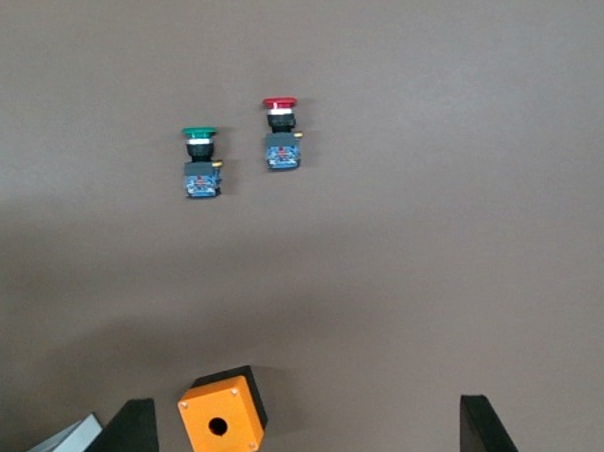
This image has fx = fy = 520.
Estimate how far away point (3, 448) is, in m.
0.66
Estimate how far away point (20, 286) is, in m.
0.63
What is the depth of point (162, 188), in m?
0.61
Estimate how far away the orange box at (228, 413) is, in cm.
58.0
